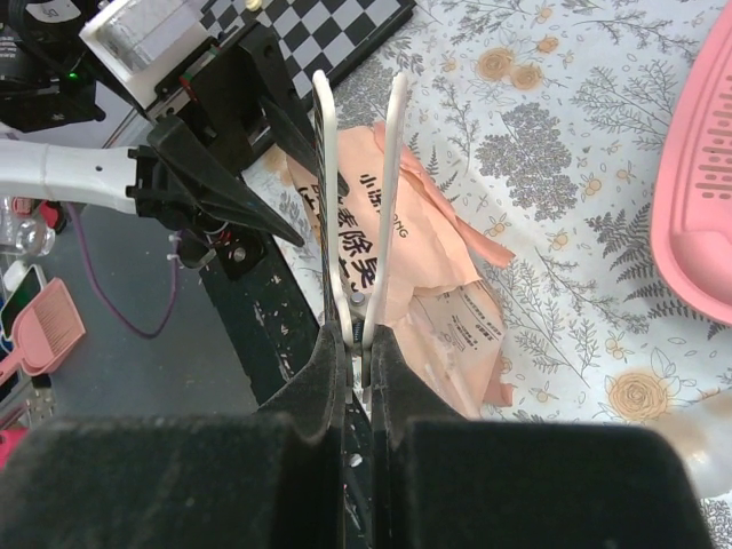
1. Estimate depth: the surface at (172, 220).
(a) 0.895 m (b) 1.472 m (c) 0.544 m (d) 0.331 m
(c) 0.544 m
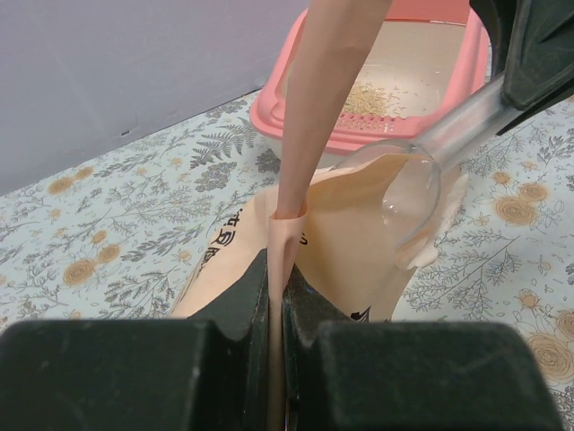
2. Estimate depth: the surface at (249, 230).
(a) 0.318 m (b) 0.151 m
(b) 0.151 m
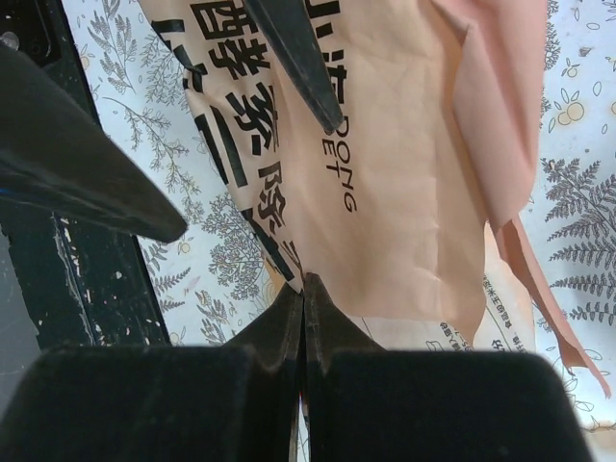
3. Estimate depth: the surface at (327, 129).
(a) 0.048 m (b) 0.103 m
(b) 0.103 m
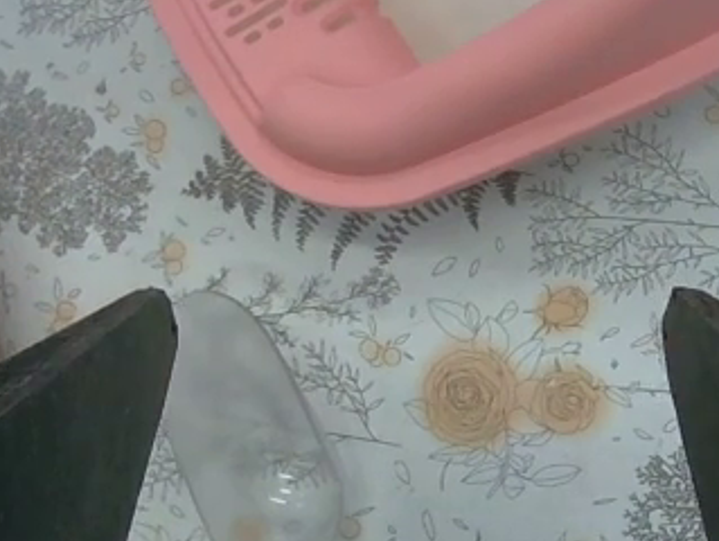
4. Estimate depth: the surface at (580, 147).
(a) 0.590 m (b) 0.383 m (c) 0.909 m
(b) 0.383 m
